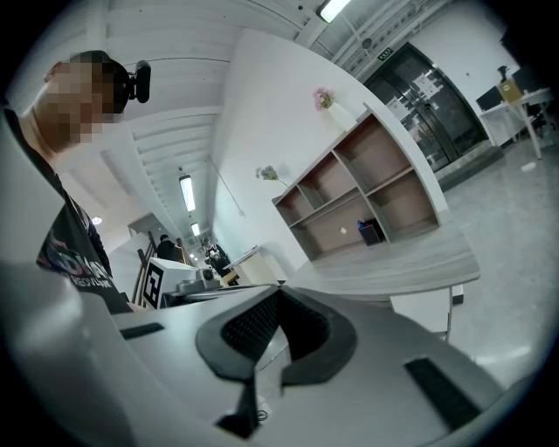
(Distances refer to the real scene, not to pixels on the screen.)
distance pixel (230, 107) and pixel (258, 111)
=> 36.2 centimeters
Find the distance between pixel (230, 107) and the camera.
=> 75.0 centimeters
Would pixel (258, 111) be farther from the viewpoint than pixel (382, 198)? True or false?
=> True
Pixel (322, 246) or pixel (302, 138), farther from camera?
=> Pixel (322, 246)
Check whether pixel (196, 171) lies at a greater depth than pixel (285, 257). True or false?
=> True
